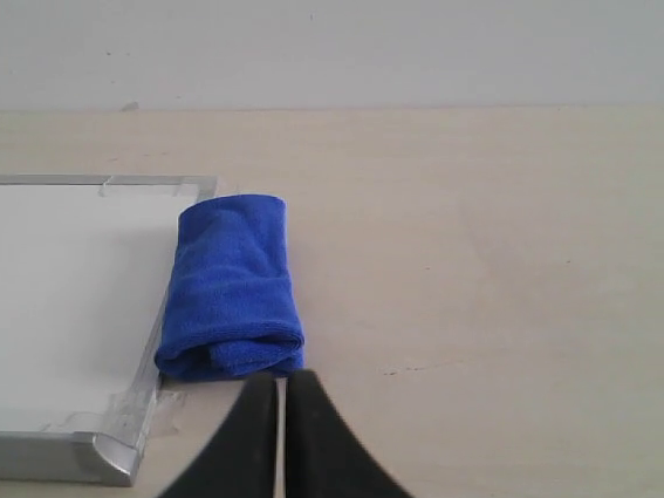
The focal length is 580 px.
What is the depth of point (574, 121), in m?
0.623
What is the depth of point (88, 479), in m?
0.293
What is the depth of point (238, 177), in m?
0.548
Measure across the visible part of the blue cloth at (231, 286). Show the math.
Real size ≈ 7.8 cm
Edges: (169, 292), (290, 282)
Size in the image = √((290 − 169)² + (292 − 282)²) = 121 px
